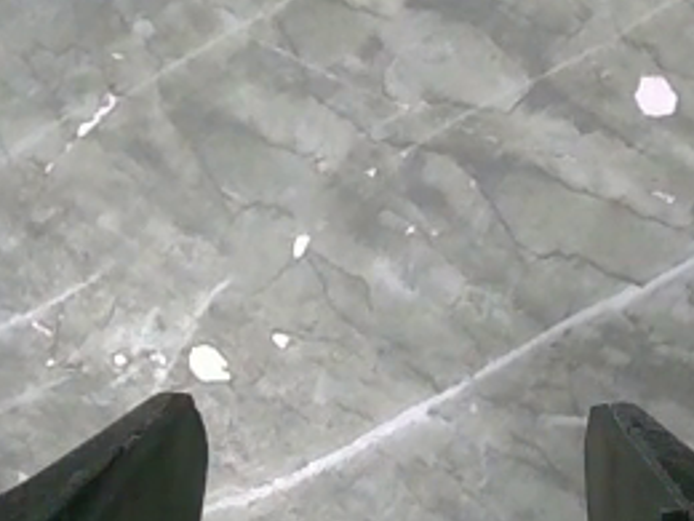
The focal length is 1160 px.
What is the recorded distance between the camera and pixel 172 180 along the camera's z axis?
222 mm

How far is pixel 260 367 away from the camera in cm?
21.6

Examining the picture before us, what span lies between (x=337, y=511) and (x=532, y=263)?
58 mm

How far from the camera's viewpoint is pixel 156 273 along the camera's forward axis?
223 mm

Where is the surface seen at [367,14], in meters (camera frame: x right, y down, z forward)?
(0.004, -0.044, 0.210)

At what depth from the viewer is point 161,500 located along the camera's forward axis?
131 millimetres

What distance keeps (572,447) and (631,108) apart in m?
0.059

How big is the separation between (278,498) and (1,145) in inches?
3.48

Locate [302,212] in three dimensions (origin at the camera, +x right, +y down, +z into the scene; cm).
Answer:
(-0.8, -0.9, 21.4)

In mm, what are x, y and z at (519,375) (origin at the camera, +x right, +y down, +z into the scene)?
(30, 20, 200)

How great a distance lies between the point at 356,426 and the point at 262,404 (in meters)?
0.018

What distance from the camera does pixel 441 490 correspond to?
20.5 cm

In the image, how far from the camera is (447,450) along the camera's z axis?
20.5cm

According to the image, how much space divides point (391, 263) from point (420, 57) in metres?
0.037

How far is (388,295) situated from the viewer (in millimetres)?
208

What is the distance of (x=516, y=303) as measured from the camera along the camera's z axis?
0.201 m

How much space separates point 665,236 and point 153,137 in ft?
0.319

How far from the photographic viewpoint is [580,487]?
197 millimetres
